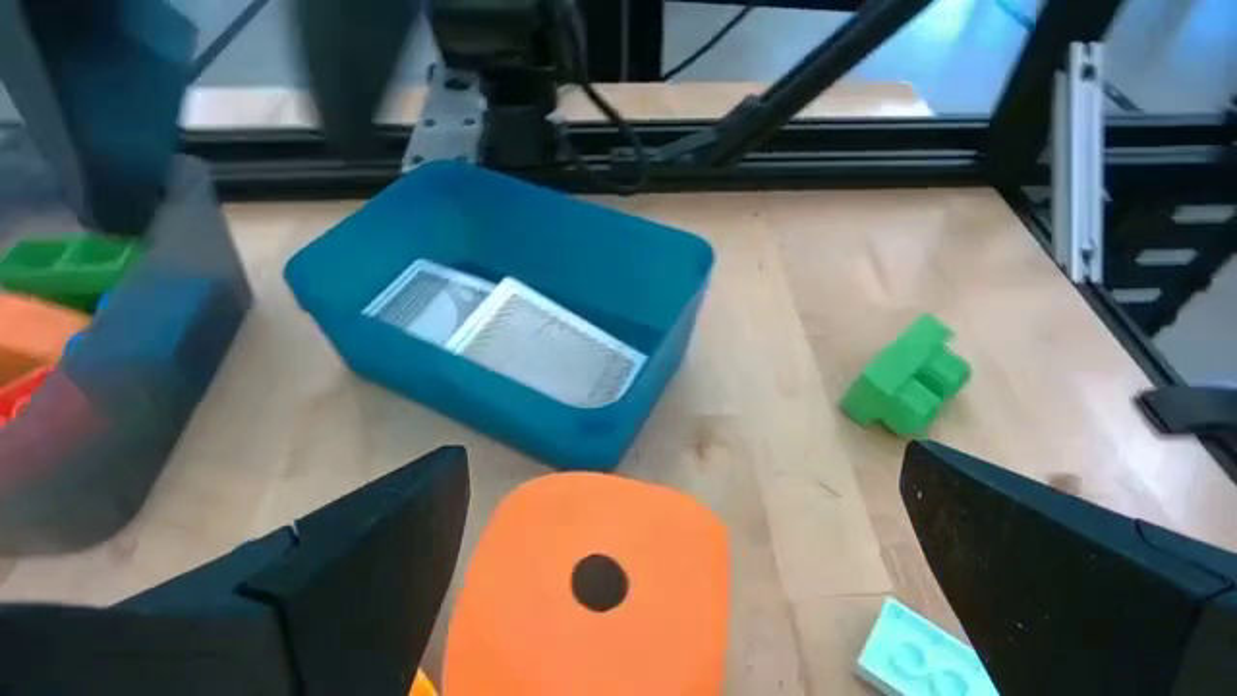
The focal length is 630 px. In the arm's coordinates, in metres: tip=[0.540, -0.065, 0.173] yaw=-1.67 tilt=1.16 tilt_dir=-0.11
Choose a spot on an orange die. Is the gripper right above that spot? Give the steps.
Orange die: pixel (588, 579)
Spot straight below the gripper: (654, 659)
Error right in the image ≈ -0.019 m
Error up in the image ≈ 0.022 m
Image right, in the arm's axes = (cos(yaw), sin(yaw)) = (cos(-1.67), sin(-1.67)) = (-0.099, -0.995)
Image up, in the arm's axes = (-sin(yaw), cos(yaw)) = (0.995, -0.099)
Move = error right * image right + error up * image up = -0.019 * (-0.099, -0.995) + 0.022 * (0.995, -0.099) = (0.024, 0.017) m
New position = tip + move = (0.540, -0.065) + (0.024, 0.017) = (0.564, -0.048) m
Length of the move = sqrt(0.024^2 + 0.017^2) = 0.029 m
Lined up (within 0.02 m)? 0.029 >= 0.02, so no
